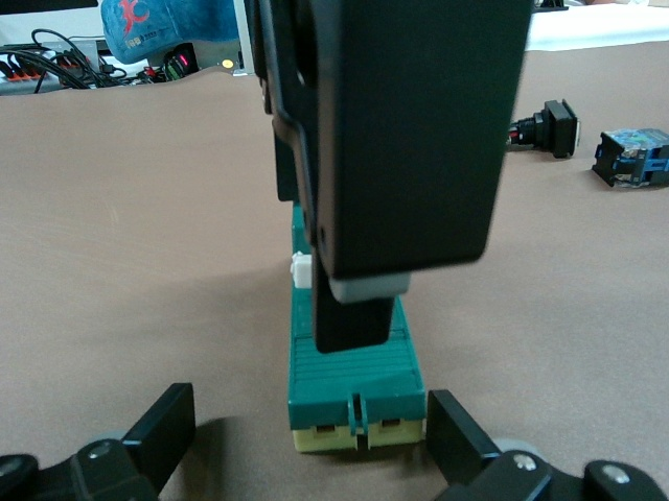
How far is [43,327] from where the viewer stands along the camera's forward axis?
7.83 inches

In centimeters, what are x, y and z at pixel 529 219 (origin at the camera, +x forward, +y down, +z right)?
(25.6, -2.2, 12.1)

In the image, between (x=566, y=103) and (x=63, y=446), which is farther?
(x=566, y=103)

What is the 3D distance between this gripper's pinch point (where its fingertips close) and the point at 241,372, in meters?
0.033

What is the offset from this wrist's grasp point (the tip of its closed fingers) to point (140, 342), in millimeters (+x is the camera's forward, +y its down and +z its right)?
(23, -21, -81)

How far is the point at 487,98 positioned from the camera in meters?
0.065

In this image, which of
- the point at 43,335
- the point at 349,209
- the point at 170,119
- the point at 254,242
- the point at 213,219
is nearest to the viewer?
the point at 349,209

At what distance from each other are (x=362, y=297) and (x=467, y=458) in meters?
0.063

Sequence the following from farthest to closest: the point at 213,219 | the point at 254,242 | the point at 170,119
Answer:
the point at 170,119, the point at 213,219, the point at 254,242

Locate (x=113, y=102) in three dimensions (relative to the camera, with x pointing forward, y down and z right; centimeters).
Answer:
(55.4, -21.1, -31.0)

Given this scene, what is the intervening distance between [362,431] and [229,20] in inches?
26.79

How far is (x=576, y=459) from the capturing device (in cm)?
13.3

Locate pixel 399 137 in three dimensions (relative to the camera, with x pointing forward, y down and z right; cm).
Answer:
(6.6, -1.9, 1.0)

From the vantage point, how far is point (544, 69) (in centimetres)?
57.3

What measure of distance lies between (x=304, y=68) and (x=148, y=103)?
21.40 inches

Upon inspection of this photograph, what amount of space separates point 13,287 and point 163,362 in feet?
0.397

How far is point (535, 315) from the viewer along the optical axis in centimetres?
18.8

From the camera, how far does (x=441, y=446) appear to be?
13.4 cm

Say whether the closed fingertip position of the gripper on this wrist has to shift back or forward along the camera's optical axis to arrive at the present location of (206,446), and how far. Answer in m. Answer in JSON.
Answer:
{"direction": "back", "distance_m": 0.020}

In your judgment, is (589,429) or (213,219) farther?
(213,219)

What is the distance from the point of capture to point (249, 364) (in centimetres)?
17.4

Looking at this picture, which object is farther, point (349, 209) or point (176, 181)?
point (176, 181)

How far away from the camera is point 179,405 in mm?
137

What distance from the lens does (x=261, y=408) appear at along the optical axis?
0.156 meters

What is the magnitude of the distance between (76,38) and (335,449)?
0.971m

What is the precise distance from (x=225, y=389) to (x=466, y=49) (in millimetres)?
149

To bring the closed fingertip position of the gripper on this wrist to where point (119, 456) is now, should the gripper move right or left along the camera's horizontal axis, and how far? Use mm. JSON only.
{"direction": "left", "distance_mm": 46}
